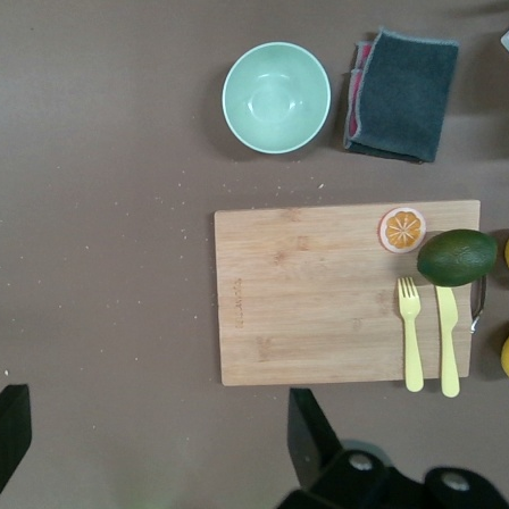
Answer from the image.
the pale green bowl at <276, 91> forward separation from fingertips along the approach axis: 15 in.
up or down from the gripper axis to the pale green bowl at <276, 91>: Up.
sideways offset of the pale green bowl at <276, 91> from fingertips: Right: 4 in.
